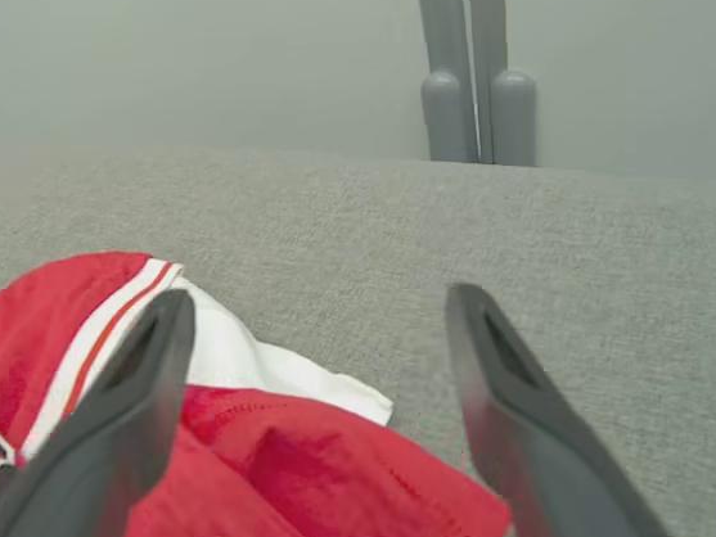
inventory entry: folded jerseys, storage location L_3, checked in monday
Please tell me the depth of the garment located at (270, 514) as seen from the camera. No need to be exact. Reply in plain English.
The photo places the garment located at (270, 514) at a depth of 141 millimetres.
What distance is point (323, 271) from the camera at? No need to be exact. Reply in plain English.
The camera sees point (323, 271) at a depth of 289 millimetres.
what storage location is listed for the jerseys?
L_3
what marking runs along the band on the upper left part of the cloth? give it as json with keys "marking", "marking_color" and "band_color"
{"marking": "stripe", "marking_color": "red", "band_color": "white"}
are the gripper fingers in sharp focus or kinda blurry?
they're blurry, while the surface behind them looks sharper.
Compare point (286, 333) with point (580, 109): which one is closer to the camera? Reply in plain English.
From the camera's viewpoint, the closer of point (286, 333) and point (580, 109) is point (286, 333).
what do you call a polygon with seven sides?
a heptagon
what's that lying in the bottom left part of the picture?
a crumpled piece of clothing or fabric
